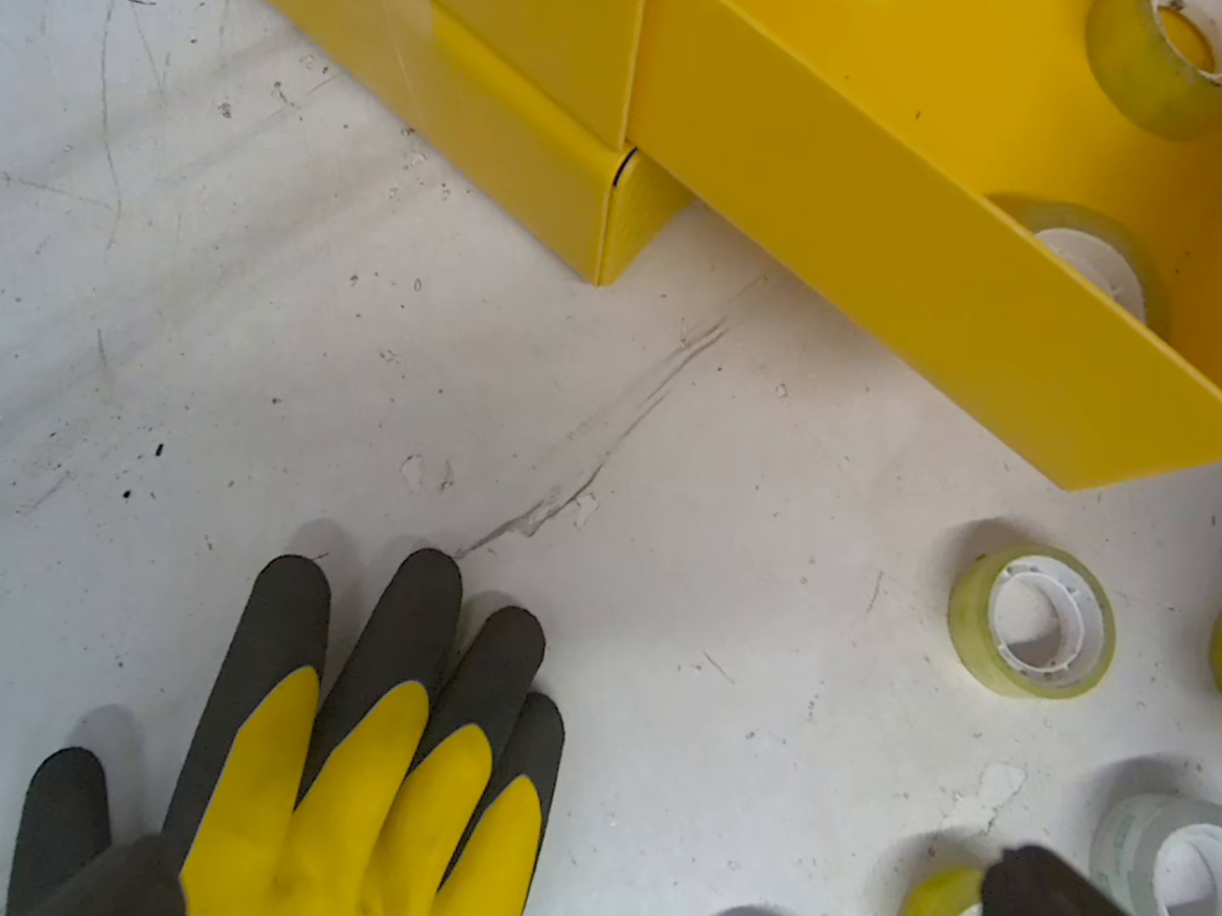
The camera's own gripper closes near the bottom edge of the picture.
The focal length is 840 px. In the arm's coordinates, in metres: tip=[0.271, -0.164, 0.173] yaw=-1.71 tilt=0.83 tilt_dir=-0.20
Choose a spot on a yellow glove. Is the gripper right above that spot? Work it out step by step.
Yellow glove: pixel (347, 911)
Where the gripper would land: (554, 811)
Gap right in the picture ≈ -0.052 m
Gap up in the picture ≈ -0.021 m
Picture right, in the arm's axes = (cos(yaw), sin(yaw)) = (cos(-1.71), sin(-1.71)) = (-0.139, -0.990)
Picture up, in the arm's axes = (-sin(yaw), cos(yaw)) = (0.990, -0.139)
Move = gap right × picture right + gap up × picture up = -0.052 × (-0.139, -0.990) + (-0.021) × (0.990, -0.139) = (-0.014, 0.054) m
New position = tip + move = (0.271, -0.164) + (-0.014, 0.054) = (0.257, -0.110) m
Distance to move = √((-0.014)² + 0.054²) = 0.056 m
Lined up (within 0.02 m)? 0.056 ≥ 0.02, so no
